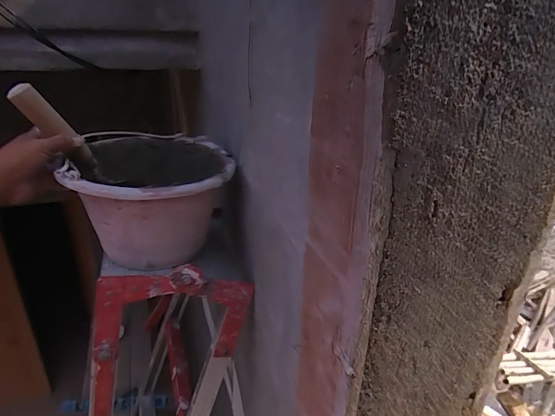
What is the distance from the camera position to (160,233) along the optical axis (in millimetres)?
500

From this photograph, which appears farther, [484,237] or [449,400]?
[449,400]

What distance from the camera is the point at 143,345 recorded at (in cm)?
195.5

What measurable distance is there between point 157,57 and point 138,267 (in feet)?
1.680

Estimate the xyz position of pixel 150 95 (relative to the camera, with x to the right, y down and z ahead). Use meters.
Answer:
(-0.307, -0.273, 0.851)

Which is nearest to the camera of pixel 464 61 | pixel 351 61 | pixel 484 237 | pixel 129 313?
pixel 464 61

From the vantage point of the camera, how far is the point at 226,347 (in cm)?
59.5

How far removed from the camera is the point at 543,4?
0.183 metres

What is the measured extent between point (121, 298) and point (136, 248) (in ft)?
0.241

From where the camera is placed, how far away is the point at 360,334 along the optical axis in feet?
0.789

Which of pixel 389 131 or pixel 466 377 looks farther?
pixel 466 377

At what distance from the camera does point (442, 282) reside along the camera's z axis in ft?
0.800

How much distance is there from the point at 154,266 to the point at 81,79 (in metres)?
0.520

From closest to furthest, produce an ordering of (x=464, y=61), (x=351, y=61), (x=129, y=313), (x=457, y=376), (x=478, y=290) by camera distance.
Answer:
(x=464, y=61) < (x=351, y=61) < (x=478, y=290) < (x=457, y=376) < (x=129, y=313)

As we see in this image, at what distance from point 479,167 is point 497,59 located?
60 mm

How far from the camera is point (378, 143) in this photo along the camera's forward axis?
19.5 cm

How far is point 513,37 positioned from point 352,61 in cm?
8.4

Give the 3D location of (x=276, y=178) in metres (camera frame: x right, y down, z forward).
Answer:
(-0.002, -0.035, 0.413)

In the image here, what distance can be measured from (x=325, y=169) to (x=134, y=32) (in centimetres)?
69.1

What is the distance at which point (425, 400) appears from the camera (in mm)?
298

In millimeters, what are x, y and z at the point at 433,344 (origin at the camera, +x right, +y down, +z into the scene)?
(120, 105, 270)

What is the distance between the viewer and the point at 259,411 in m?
0.662

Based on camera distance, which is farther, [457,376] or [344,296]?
[457,376]
